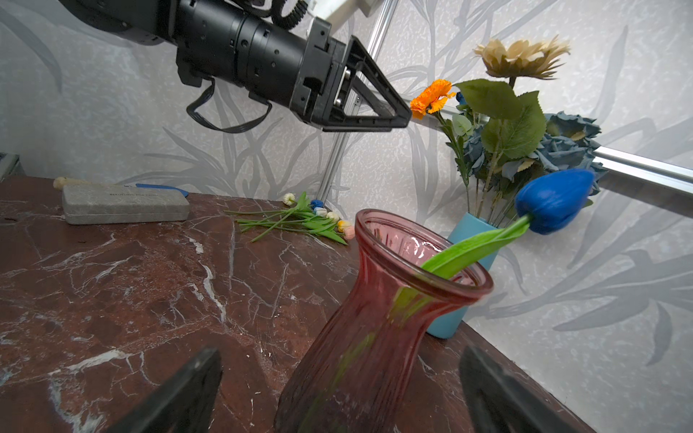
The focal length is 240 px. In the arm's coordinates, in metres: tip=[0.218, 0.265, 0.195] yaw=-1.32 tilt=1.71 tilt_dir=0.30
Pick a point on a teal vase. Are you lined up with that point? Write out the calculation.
Teal vase: pixel (470, 226)
Going straight down, the gripper lands: below the picture
Gap right in the picture ~ 0.239 m
Gap up in the picture ~ 0.312 m
Picture right, in the arm's axes = (cos(yaw), sin(yaw)) = (cos(-1.32), sin(-1.32)) = (0.248, -0.969)
Picture up, in the arm's axes = (-sin(yaw), cos(yaw)) = (0.969, 0.248)
Move = gap right * picture right + gap up * picture up = 0.239 * (0.248, -0.969) + 0.312 * (0.969, 0.248) = (0.362, -0.154) m
Goal = tip + move = (0.218, 0.265) + (0.362, -0.154) = (0.580, 0.111) m
Distance to move = sqrt(0.362**2 + (-0.154)**2) = 0.393 m
Lined up (within 0.02 m)? 0.393 >= 0.02, so no
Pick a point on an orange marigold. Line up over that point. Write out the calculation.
Orange marigold: pixel (434, 96)
Going straight down, the gripper lands: below the picture
Gap right in the picture ~ 0.112 m
Gap up in the picture ~ 0.378 m
Picture right, in the arm's axes = (cos(yaw), sin(yaw)) = (cos(-1.32), sin(-1.32)) = (0.248, -0.969)
Picture up, in the arm's axes = (-sin(yaw), cos(yaw)) = (0.969, 0.248)
Move = gap right * picture right + gap up * picture up = 0.112 * (0.248, -0.969) + 0.378 * (0.969, 0.248) = (0.394, -0.015) m
Goal = tip + move = (0.218, 0.265) + (0.394, -0.015) = (0.612, 0.250) m
Distance to move = sqrt(0.394**2 + (-0.015)**2) = 0.394 m
Lined up before the move (within 0.02 m)? 0.394 >= 0.02, so no
